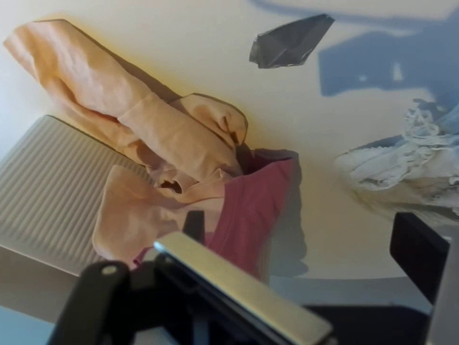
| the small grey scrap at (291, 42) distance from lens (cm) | 28.7 |
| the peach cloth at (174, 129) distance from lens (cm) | 32.8 |
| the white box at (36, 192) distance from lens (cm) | 36.6 |
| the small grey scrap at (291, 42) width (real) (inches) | 1.5 |
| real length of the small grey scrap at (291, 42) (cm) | 6.6 |
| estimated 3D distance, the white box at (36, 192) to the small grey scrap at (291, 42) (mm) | 294 |
